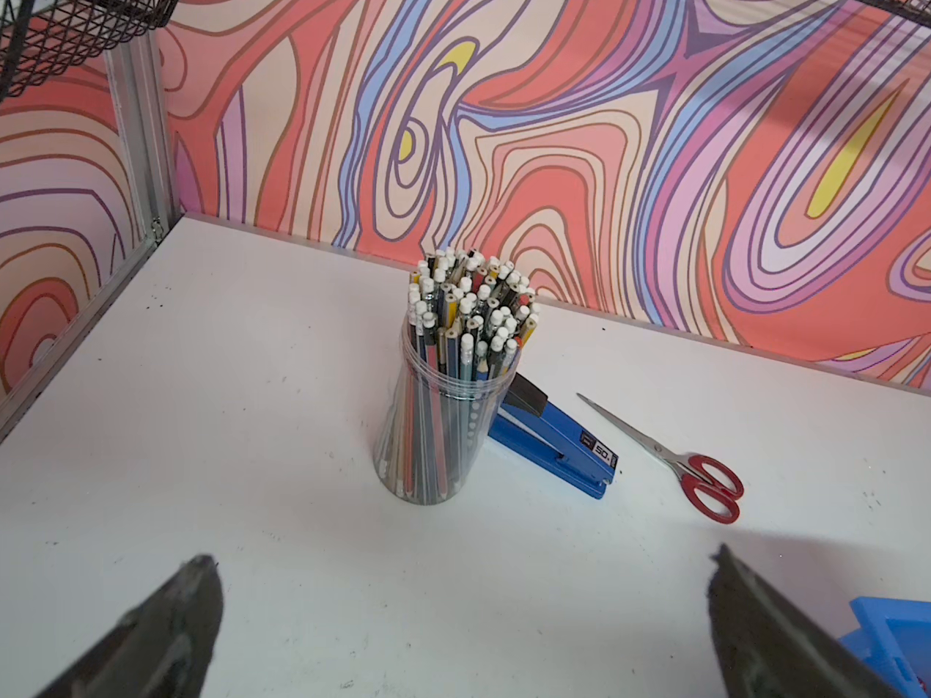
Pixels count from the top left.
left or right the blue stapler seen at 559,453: right
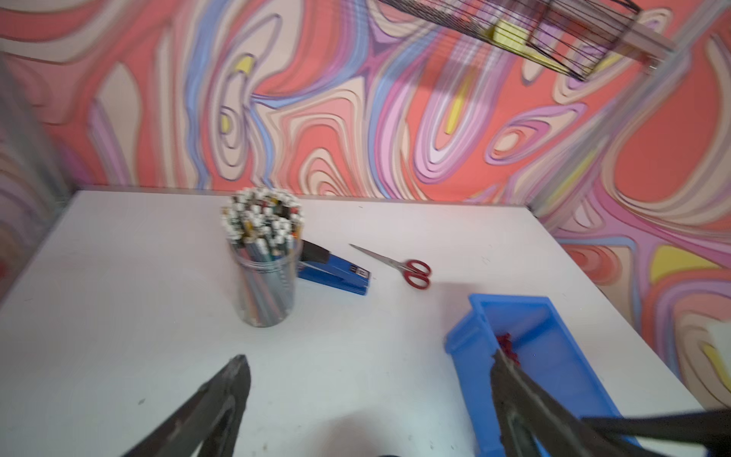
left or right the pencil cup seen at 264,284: left
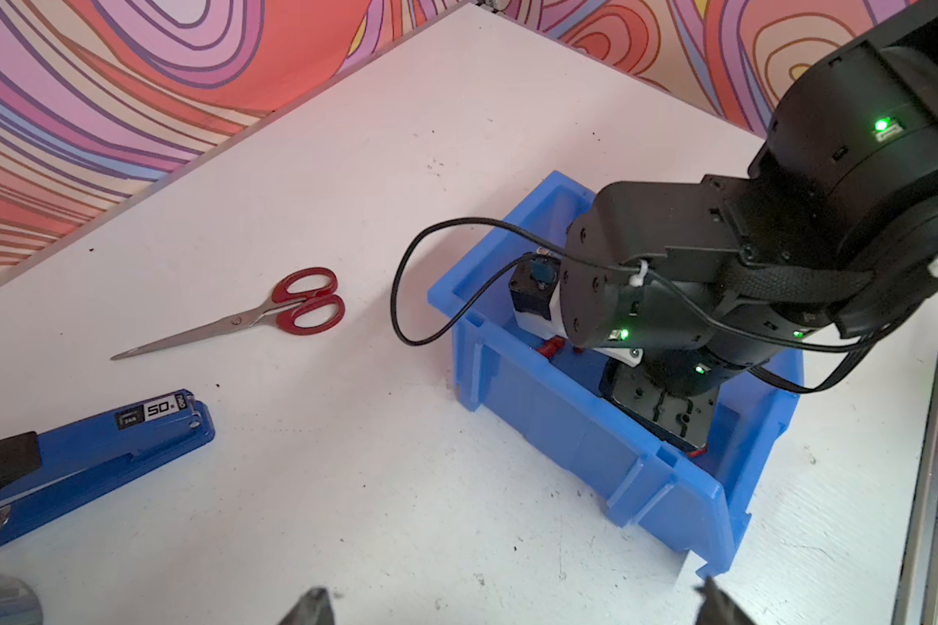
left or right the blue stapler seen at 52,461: left
